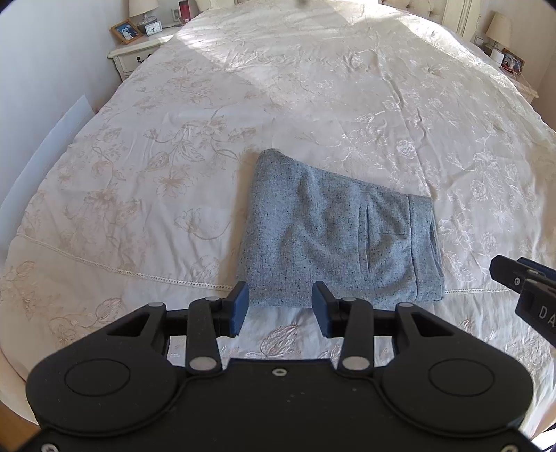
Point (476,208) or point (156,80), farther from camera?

point (156,80)

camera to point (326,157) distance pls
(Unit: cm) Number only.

45.3

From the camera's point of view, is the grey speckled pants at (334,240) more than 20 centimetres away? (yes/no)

Yes.

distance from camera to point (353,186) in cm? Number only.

39.2

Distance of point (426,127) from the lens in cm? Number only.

51.8

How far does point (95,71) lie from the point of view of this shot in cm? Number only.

107.9

